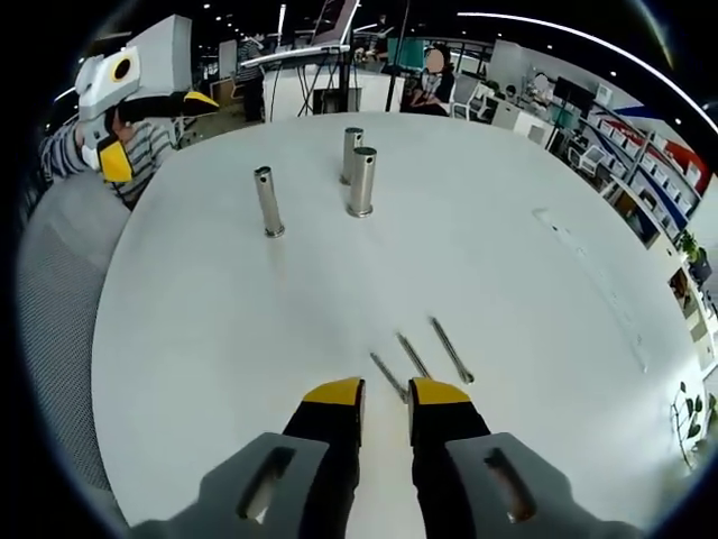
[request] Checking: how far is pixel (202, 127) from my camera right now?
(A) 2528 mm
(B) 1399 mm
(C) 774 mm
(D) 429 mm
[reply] (A)
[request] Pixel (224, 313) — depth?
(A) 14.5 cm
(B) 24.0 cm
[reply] (A)
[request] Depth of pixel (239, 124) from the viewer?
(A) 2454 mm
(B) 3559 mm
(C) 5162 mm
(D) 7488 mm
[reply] (A)
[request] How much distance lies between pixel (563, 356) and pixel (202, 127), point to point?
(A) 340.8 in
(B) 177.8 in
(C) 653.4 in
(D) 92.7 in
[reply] (B)
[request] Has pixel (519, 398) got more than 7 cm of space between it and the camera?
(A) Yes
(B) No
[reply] (A)
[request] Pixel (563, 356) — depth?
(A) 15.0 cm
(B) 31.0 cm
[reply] (A)
